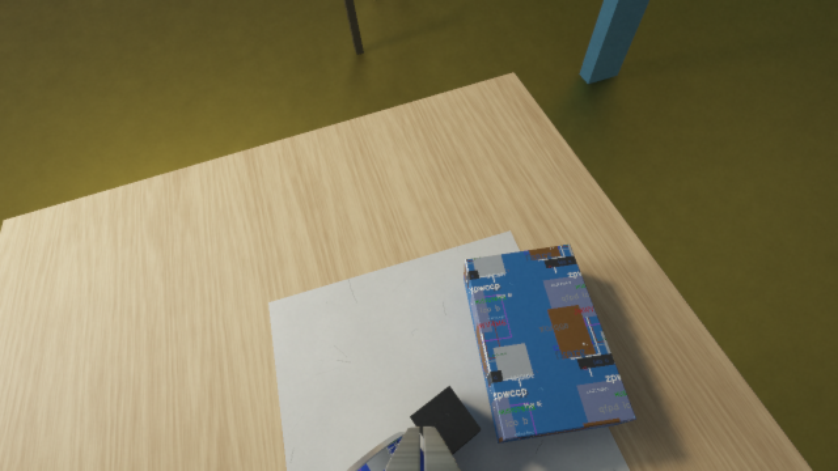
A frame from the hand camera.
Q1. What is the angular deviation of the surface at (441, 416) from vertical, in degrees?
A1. 90°

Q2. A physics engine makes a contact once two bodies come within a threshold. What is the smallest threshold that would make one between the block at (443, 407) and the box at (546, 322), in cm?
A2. 1.4 cm

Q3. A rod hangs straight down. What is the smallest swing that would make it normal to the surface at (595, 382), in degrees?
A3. 0°

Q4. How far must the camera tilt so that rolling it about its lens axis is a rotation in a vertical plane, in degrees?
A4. 59°

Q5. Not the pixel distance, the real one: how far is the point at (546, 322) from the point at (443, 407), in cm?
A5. 10.5 cm

